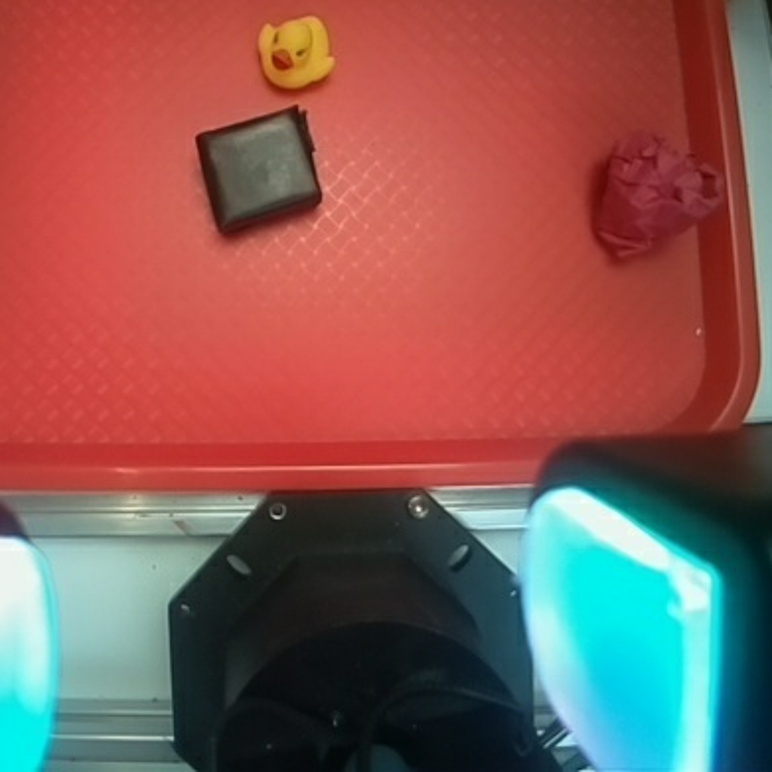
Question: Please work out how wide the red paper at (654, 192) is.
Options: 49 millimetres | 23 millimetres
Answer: 49 millimetres

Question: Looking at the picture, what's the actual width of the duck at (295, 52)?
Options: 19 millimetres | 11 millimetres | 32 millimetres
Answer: 32 millimetres

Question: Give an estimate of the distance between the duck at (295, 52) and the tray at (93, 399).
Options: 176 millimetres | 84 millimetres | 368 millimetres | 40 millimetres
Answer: 176 millimetres

